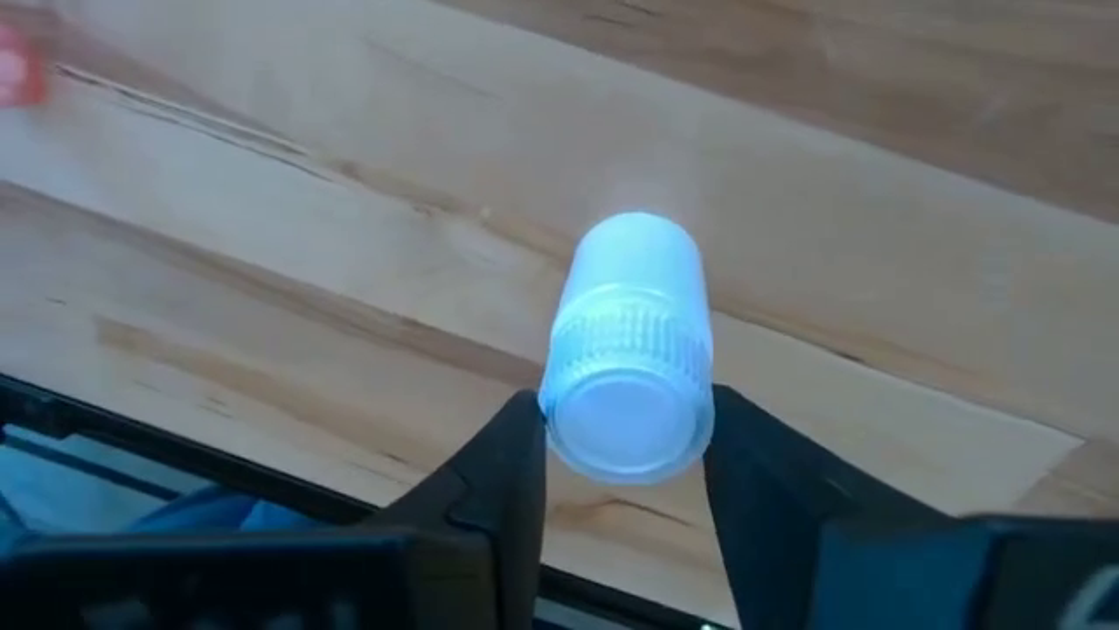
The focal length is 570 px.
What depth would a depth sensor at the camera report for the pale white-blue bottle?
Approx. 9.7 cm.

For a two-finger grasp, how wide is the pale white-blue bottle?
Approx. 3.0 cm.

